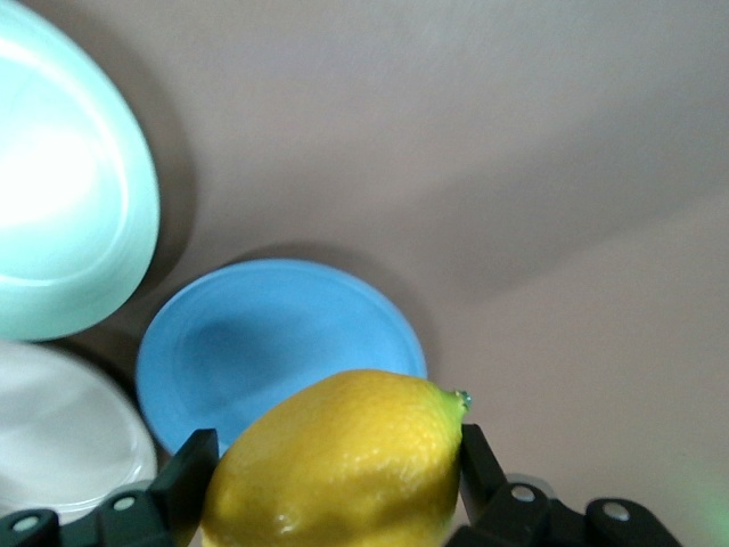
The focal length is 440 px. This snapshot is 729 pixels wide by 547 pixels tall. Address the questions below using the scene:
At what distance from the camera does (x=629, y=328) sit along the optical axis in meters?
0.325

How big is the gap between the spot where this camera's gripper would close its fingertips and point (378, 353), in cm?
15.3

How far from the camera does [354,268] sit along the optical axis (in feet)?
0.982

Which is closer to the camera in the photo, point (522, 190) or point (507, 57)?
point (507, 57)

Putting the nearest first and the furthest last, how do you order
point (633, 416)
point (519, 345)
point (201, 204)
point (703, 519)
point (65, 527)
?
point (65, 527) < point (201, 204) < point (519, 345) < point (633, 416) < point (703, 519)

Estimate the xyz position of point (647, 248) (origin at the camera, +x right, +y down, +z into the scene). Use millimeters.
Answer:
(192, -18, 300)

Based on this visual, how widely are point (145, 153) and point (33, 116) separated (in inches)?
2.55

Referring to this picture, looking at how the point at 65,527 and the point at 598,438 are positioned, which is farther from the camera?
the point at 598,438

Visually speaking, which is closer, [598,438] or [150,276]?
[150,276]

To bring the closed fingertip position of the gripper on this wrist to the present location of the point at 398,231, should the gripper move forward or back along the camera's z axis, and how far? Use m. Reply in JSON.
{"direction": "forward", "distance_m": 0.127}

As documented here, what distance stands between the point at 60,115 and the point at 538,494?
11.60 inches

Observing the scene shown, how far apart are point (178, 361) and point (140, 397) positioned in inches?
1.38

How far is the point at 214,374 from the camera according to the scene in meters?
0.319

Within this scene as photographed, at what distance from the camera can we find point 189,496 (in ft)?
0.410

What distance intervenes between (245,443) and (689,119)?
30.7 centimetres

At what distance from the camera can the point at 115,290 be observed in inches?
10.92

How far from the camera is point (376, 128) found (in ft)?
0.865

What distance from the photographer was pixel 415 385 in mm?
143

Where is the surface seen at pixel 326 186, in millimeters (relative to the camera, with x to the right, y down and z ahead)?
(-26, -56, 277)

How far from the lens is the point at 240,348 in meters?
0.313

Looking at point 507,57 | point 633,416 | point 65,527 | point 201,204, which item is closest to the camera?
point 65,527

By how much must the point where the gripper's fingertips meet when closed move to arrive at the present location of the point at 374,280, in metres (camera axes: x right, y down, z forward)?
(0.015, -0.056, 0.140)

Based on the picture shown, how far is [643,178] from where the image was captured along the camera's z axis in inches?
11.06

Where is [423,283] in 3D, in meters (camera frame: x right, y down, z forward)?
(0.039, 0.005, 0.305)

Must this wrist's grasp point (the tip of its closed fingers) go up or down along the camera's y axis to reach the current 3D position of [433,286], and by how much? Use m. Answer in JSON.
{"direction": "up", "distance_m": 0.052}

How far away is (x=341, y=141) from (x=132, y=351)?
0.214 meters

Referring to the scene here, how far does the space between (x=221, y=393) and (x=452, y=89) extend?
26.1 centimetres
